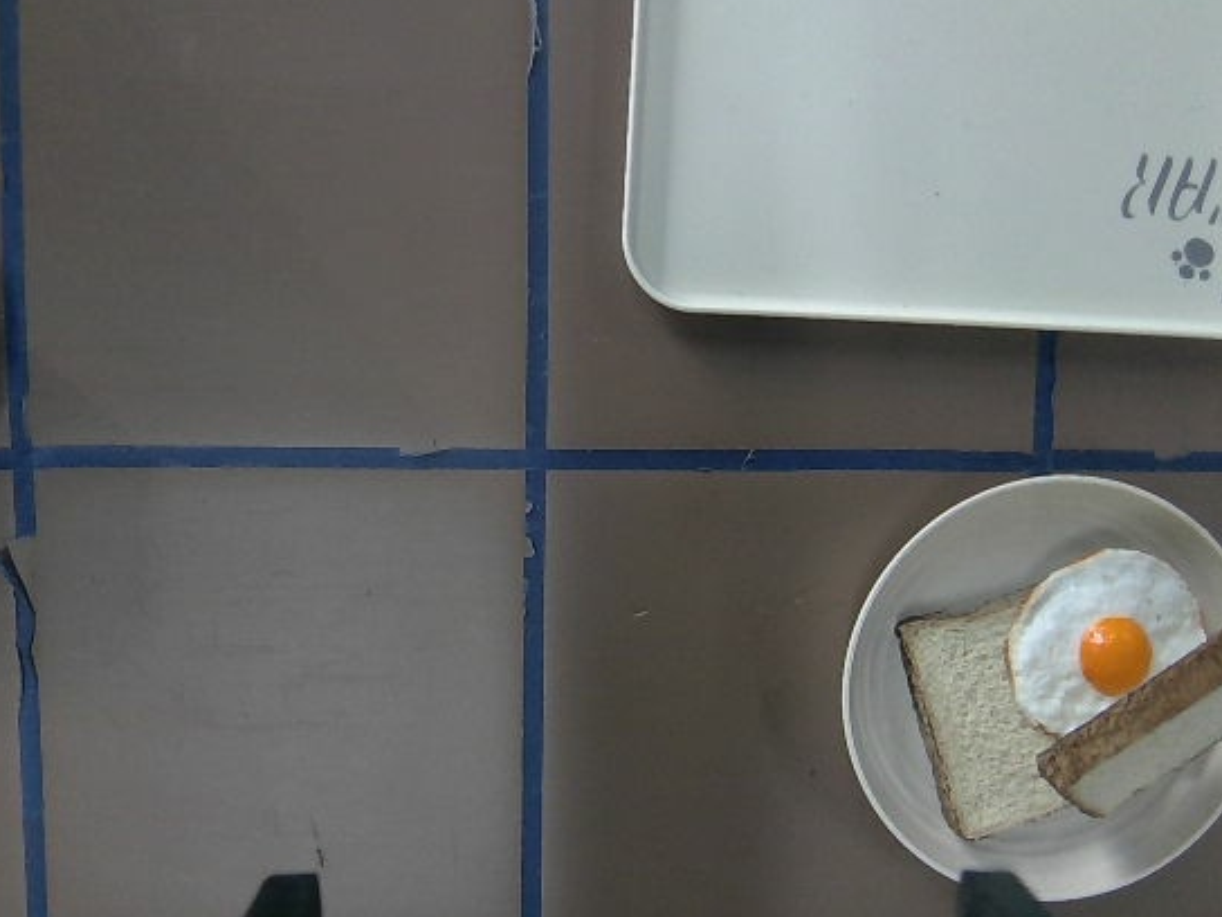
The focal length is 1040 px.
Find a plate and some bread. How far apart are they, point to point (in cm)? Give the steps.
Plate: at (1020, 531), depth ≈ 48.6 cm
Bread: at (1200, 700), depth ≈ 44.5 cm
Offset across the image ≈ 9.3 cm
Depth offset = 48.6 - 44.5 = 4.1 cm
Distance = √(offset across the image² + depth offset²) = √(9.3² + 4.1²) = 10.2 cm
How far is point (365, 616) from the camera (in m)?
0.496
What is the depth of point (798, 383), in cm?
49.0
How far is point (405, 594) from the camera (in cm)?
49.5
